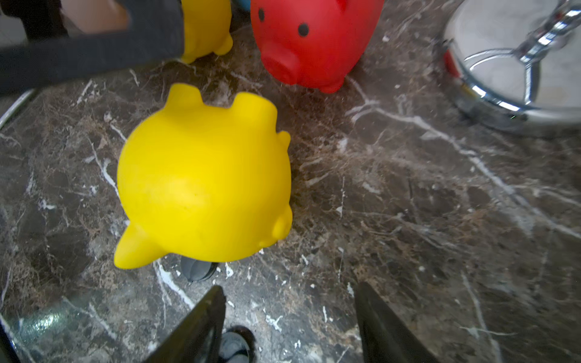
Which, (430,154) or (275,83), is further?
(275,83)

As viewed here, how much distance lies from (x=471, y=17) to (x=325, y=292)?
0.261 metres

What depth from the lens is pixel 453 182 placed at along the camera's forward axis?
16.9 centimetres

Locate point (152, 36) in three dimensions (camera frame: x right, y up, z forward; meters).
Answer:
(-0.043, 0.042, 0.063)

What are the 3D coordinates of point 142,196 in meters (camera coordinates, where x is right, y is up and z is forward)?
(-0.079, -0.008, 0.110)

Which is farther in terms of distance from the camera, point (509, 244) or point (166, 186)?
point (509, 244)

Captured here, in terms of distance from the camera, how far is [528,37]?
0.165 meters

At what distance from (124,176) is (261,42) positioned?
139 millimetres

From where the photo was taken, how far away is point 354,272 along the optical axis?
6.52 inches

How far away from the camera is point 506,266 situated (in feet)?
0.485

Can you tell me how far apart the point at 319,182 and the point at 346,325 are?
11.0 cm

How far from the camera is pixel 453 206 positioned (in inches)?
6.46

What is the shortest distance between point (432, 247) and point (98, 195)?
1.140 feet

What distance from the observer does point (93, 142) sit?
10.32 inches

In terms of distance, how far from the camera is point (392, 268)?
161 mm

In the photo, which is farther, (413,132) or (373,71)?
(373,71)

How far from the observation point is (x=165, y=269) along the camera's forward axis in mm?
199

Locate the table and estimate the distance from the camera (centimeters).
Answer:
(408, 220), 16.8 centimeters
